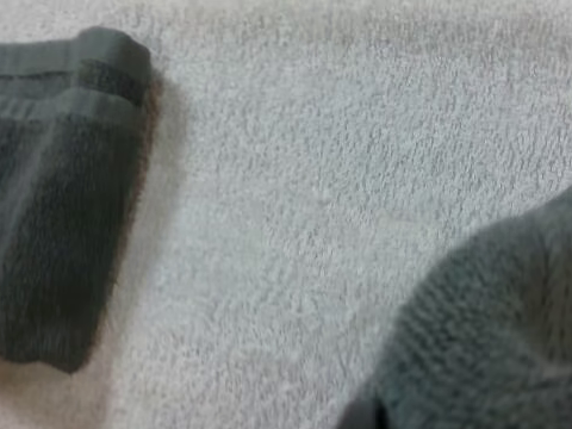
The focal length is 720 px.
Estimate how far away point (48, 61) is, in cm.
37.1
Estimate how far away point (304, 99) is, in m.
0.332
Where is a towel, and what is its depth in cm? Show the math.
Position in the image: (69, 116)
Edge pixels: (72, 39), (72, 371)
Size in the image = 371 − 39 = 332 px
True size ≈ 16.6 cm
Depth = focal length × true size ÷ size in the image = 720 × 16.6 ÷ 332 = 36.0 cm
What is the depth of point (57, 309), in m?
0.336
